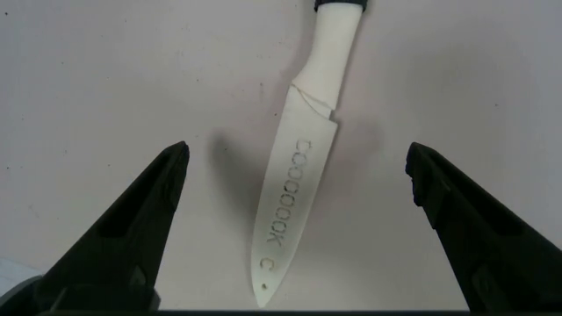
Query: Give me the depth of the white knife located at column 294, row 193.
[1] 9.2 cm [2] 13.3 cm [3] 19.2 cm
Result: [2]
Query: From the viewpoint of this shot, is the spot at column 195, row 284 under 7 cm away?
[1] Yes [2] No
Result: [2]
Query: Q: distance between the spot at column 407, row 286 and the white knife located at column 294, row 193?
[1] 4.0 cm [2] 7.8 cm
Result: [2]
Query: From the camera, how far is the spot at column 327, row 126?
[1] 12.9 cm [2] 23.7 cm [3] 7.0 cm
Result: [1]
Query: In this picture, how far from the camera is the spot at column 407, row 286?
[1] 6.5 cm [2] 14.6 cm [3] 9.8 cm
Result: [2]
Query: Can you tell me whether the spot at column 462, row 266 or the spot at column 212, row 126 is closer to the camera?
[1] the spot at column 462, row 266 [2] the spot at column 212, row 126
Result: [1]
Query: Between the spot at column 232, row 92 and the spot at column 462, row 266, what's the distance?
[1] 20.6 cm [2] 5.9 cm [3] 38.5 cm [4] 11.0 cm
Result: [4]
